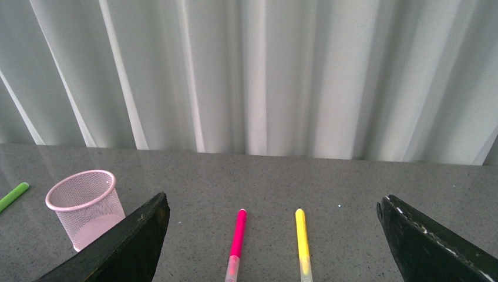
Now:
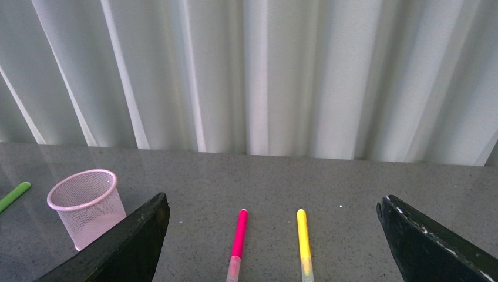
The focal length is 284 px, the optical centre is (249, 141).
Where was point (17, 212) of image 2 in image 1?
[16, 213]
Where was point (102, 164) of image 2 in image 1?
[101, 164]
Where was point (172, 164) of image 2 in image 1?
[171, 165]
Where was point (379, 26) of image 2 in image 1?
[377, 26]
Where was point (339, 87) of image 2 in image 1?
[337, 87]
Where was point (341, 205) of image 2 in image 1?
[340, 205]
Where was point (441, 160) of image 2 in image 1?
[440, 159]
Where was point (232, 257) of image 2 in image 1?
[231, 256]
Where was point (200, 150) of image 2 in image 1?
[199, 150]
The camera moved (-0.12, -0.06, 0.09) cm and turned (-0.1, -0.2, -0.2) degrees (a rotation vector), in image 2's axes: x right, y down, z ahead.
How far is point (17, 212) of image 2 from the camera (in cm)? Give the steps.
Match in image 1: (16, 213)
Lens distortion: too large to triangulate
Depth by eye ≈ 48.9 cm
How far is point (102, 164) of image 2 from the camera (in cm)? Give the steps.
Match in image 1: (101, 164)
Lens distortion: too large to triangulate
Depth by eye ≈ 62.6 cm
